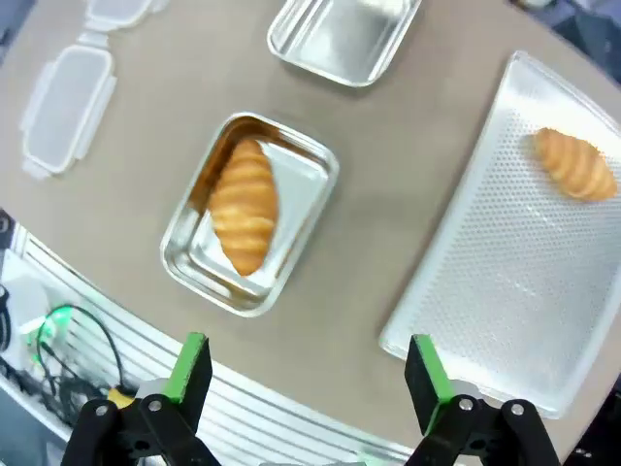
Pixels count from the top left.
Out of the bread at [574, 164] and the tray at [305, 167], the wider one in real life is the tray.
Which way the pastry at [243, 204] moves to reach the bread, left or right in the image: right.
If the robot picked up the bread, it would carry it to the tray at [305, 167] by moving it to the left in the frame.
